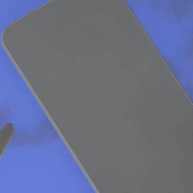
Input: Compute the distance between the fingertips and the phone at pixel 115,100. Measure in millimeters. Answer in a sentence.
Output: The phone at pixel 115,100 is located 15 millimeters from the end effector's fingertips.
